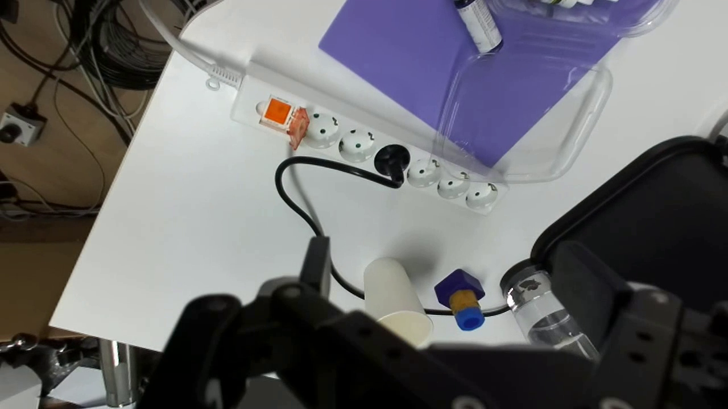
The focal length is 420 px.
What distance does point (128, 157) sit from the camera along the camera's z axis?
44.6cm

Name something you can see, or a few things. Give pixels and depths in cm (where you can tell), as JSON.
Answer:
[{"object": "paper cup", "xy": [392, 289], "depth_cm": 53.8}, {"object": "desk", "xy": [187, 243], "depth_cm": 52.4}, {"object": "black machine", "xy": [654, 210], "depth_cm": 53.6}, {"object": "clear water vessel", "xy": [546, 312]}, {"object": "lone bottle", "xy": [483, 28], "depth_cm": 39.0}, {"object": "white power strip", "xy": [372, 136], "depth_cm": 44.1}]

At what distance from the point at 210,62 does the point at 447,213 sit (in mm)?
337

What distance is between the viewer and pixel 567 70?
45.9 cm

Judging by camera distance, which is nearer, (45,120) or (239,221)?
(239,221)

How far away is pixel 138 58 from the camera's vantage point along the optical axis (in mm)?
1056

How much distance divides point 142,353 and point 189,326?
1167 millimetres

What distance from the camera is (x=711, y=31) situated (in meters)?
0.46

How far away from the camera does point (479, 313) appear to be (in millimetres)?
602

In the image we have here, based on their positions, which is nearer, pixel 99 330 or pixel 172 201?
pixel 172 201

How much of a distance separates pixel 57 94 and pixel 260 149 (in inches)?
38.39

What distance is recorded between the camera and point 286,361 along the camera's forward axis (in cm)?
11.6

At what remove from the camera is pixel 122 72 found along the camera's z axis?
106.6 cm

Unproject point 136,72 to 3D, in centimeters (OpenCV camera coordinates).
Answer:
(-59.1, -34.4, 107.1)

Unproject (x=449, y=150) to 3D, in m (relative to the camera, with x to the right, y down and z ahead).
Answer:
(0.095, -0.065, 0.483)

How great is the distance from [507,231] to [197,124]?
427mm

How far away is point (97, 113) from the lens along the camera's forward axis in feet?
3.75

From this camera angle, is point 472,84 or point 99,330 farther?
point 99,330
